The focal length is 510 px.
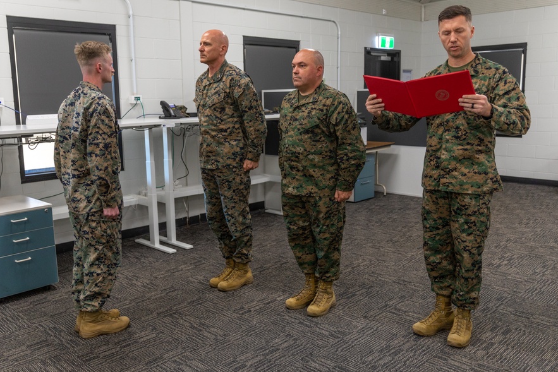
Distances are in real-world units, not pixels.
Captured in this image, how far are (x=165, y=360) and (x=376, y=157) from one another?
4.19 m

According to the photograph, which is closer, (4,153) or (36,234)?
(36,234)

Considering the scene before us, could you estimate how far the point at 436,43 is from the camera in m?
7.60

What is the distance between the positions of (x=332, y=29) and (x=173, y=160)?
277 cm

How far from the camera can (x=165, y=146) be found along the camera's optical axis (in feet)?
13.1

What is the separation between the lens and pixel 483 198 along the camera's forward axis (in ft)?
7.39

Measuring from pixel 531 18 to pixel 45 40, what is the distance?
5.99m

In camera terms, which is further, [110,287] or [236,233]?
[236,233]

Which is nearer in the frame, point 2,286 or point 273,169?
point 2,286

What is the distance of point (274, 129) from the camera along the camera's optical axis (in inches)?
207

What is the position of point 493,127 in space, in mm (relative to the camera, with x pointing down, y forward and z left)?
(-249, 2184, -919)

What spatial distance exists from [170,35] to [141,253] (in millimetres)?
2012

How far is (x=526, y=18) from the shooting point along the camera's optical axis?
22.2ft

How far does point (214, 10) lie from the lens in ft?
16.2

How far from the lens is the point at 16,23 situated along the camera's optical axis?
3663 mm

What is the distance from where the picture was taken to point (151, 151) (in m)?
4.00

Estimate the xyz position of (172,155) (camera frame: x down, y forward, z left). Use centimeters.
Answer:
(-28, 468, 99)

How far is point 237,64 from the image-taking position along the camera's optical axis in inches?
205

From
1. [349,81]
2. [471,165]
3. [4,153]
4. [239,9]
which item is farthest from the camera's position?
[349,81]

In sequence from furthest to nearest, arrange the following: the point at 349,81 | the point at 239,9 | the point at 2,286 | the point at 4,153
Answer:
the point at 349,81
the point at 239,9
the point at 4,153
the point at 2,286

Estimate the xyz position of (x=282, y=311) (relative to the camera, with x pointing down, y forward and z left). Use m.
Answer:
(0.72, 2.89, -0.02)

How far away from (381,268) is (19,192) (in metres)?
2.77

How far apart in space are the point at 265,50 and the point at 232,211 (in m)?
2.99
